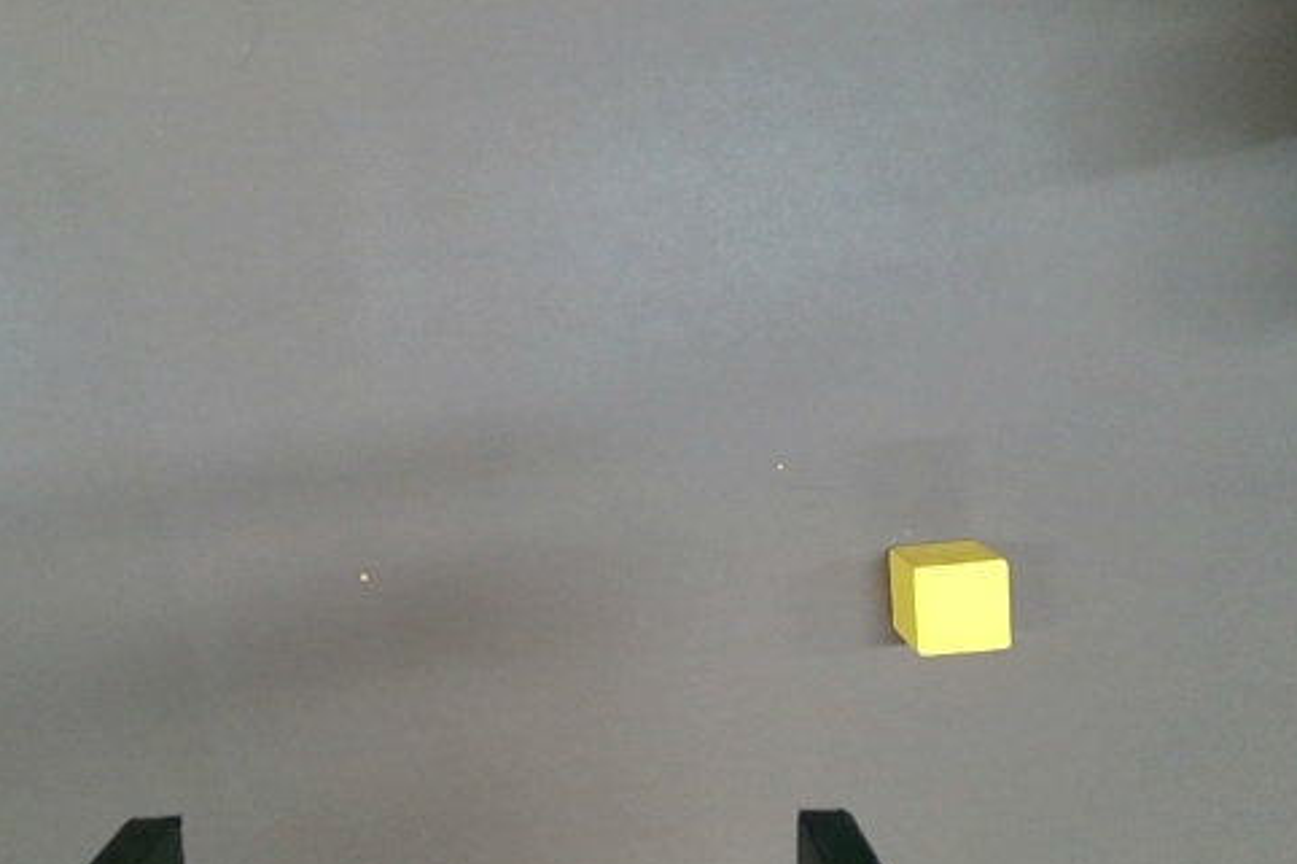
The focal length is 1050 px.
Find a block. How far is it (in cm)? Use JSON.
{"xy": [951, 596], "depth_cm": 54.9}
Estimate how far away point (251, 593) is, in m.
0.61
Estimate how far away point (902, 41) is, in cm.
55.4
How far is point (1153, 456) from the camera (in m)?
0.58
